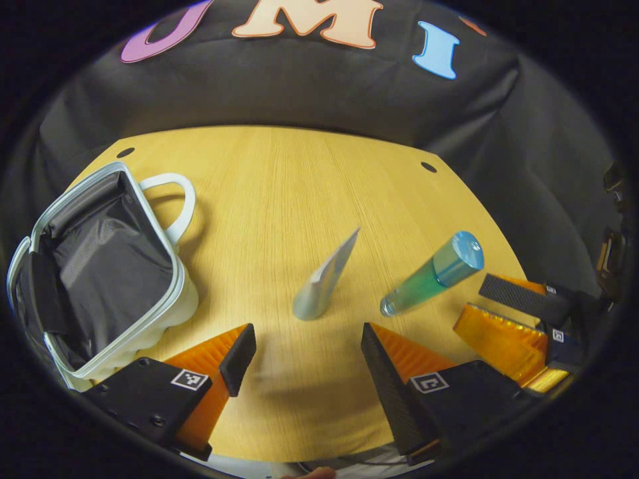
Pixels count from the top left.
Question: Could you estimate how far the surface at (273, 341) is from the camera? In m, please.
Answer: ~0.185 m.

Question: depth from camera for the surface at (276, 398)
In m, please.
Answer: ~0.145 m.

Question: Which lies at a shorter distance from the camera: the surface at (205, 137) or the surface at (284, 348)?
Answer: The surface at (284, 348).

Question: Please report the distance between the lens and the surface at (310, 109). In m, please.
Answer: ~0.450 m.

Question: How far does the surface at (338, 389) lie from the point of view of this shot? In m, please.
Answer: ~0.161 m.

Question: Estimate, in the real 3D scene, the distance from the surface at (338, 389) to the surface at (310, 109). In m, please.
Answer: ~0.619 m.

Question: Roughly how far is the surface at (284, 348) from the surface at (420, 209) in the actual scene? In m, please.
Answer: ~0.358 m.

